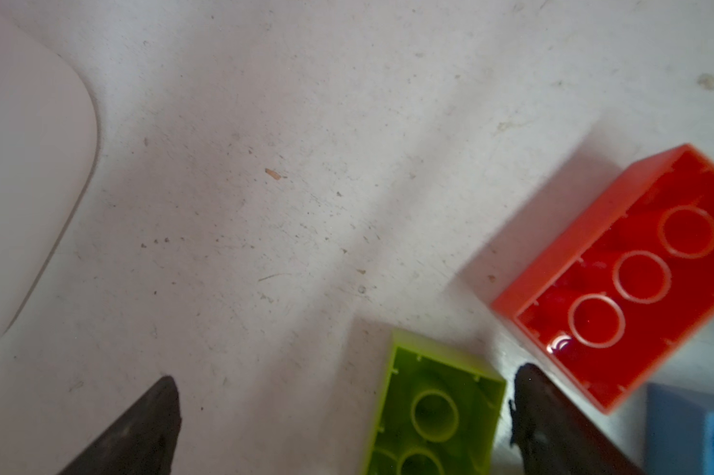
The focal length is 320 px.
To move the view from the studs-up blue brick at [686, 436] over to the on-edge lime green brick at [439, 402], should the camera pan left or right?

left

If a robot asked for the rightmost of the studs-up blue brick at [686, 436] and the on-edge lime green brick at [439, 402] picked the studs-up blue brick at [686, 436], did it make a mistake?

no

